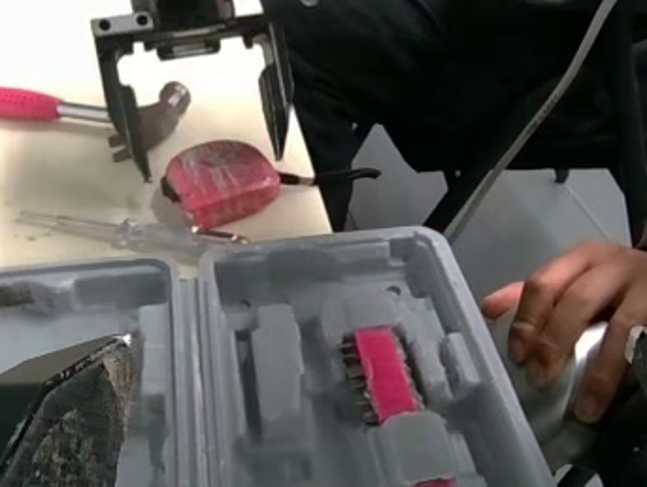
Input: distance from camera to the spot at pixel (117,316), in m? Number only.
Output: 0.326
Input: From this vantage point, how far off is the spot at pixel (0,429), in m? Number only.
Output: 0.068
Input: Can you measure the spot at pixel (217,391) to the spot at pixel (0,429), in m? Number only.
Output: 0.216
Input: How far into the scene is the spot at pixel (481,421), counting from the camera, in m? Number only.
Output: 0.284
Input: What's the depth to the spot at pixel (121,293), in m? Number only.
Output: 0.335
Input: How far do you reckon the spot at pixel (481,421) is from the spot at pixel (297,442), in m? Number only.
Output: 0.072
